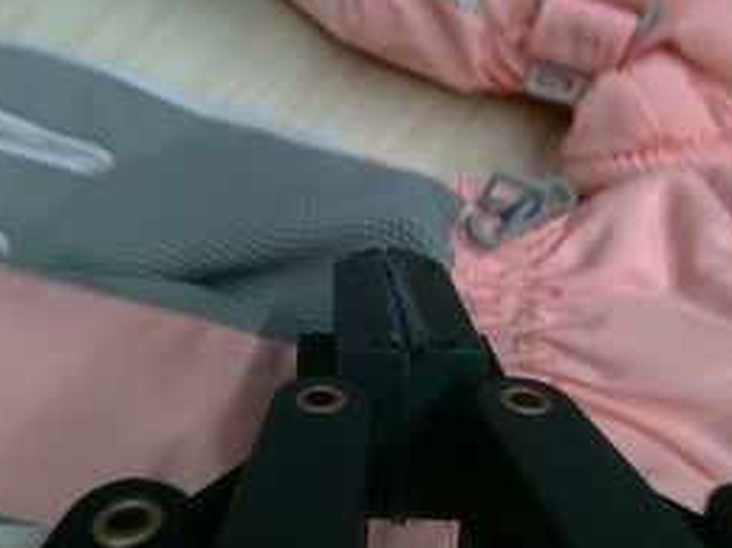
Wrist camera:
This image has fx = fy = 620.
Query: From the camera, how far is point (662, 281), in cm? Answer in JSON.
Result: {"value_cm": 13.3}
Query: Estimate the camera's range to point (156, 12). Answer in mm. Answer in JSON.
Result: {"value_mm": 179}
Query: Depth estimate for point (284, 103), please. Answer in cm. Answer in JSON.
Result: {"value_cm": 17.0}
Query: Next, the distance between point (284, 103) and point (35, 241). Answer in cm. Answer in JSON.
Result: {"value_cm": 7.5}
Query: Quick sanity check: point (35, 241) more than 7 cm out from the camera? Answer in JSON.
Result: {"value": true}
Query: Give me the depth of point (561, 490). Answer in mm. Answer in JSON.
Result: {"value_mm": 59}
